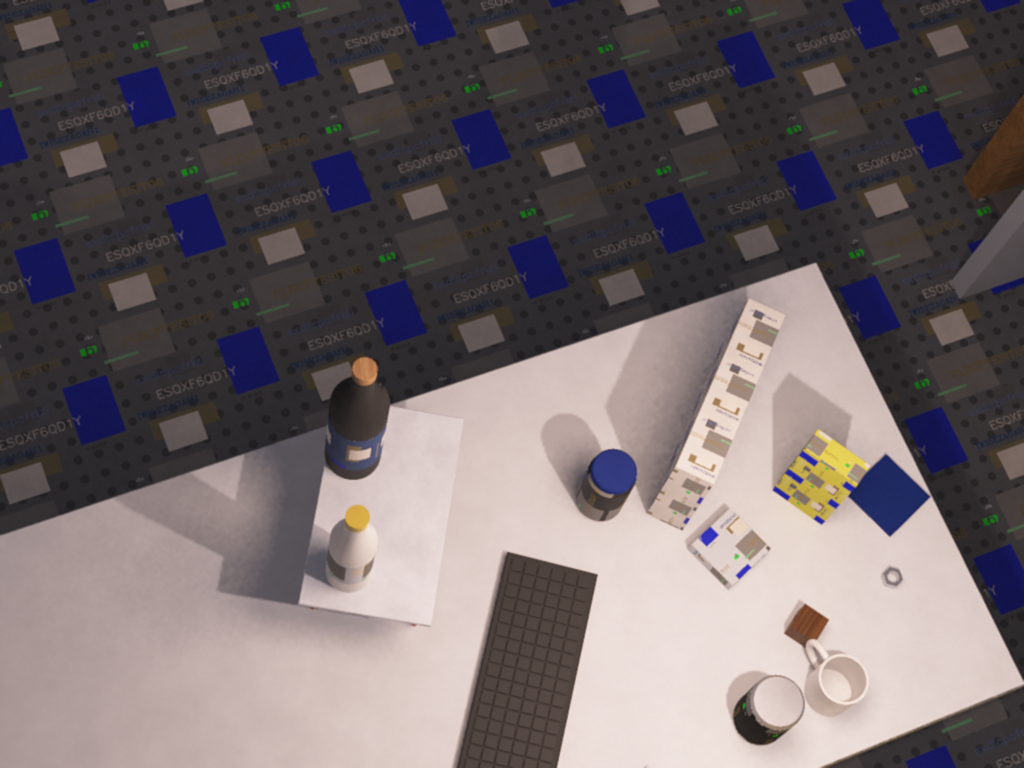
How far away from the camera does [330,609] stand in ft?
8.342

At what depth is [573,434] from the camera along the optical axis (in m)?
2.795

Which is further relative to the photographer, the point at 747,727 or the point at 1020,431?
the point at 1020,431

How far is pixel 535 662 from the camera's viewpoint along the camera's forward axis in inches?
104.15

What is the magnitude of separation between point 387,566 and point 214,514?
277 millimetres

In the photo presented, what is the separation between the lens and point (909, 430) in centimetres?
389.2

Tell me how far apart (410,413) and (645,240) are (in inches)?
56.05

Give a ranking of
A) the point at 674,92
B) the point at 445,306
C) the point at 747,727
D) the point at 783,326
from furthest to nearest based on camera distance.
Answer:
the point at 674,92, the point at 445,306, the point at 783,326, the point at 747,727

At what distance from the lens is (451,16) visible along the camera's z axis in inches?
162.13

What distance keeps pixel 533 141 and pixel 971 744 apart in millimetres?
1482

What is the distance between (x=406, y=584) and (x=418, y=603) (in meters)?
0.030

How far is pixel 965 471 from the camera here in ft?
12.708

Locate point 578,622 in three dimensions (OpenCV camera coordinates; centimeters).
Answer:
(9.1, 32.7, 267.4)

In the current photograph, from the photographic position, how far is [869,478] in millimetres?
2819

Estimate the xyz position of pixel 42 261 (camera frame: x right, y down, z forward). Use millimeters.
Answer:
(-914, -238, 3795)

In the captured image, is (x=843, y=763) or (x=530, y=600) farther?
(x=843, y=763)

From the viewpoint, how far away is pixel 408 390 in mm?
3790
